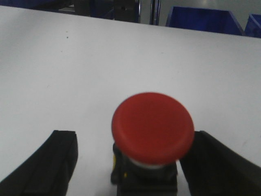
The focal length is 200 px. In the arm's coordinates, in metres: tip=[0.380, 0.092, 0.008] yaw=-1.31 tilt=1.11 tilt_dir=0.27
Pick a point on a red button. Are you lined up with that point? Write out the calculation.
Red button: at (153, 128)
Going straight down, the gripper lands at: (130, 141)
Gap right in the picture: about 0.008 m
Gap up in the picture: about -0.016 m, after correcting for the viewing angle (in raw pixels, the point is above the landing spot)
Picture right, in the arm's axes = (cos(yaw), sin(yaw)) = (cos(-1.31), sin(-1.31)) = (0.258, -0.966)
Picture up, in the arm's axes = (-sin(yaw), cos(yaw)) = (0.966, 0.258)
Move = gap right * picture right + gap up * picture up = 0.008 * (0.258, -0.966) + (-0.016) * (0.966, 0.258) = (-0.013, -0.012) m
Target = tip + move = (0.380, 0.092) + (-0.013, -0.012) = (0.367, 0.080) m
Length of the move = sqrt((-0.013)^2 + (-0.012)^2) = 0.018 m
Lined up (within 0.02 m)? 0.018 < 0.02, so yes
